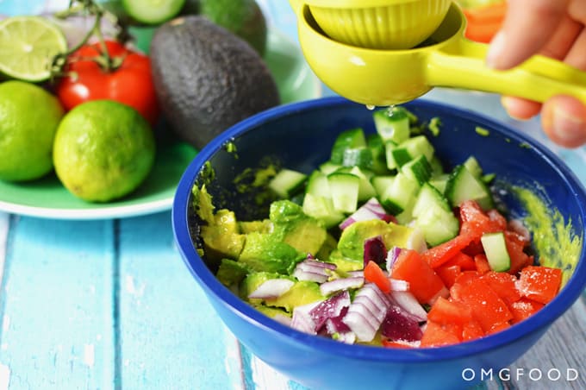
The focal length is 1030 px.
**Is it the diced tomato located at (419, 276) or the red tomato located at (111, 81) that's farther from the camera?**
the red tomato

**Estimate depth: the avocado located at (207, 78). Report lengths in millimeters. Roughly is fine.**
588 mm

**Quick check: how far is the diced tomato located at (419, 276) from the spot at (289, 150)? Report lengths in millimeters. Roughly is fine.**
114 mm

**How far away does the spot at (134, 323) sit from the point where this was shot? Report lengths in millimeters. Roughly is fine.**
514 mm

